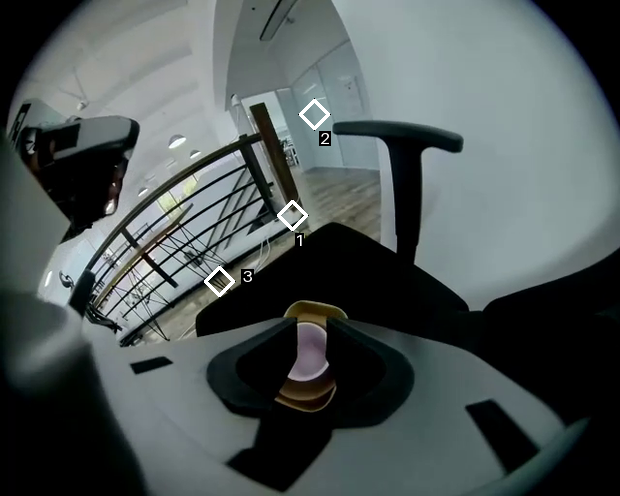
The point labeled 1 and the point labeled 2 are 2.97 m apart.
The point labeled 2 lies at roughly 2.73 m from the camera.
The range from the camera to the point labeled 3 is 1.30 m.
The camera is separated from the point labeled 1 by 1.66 m.
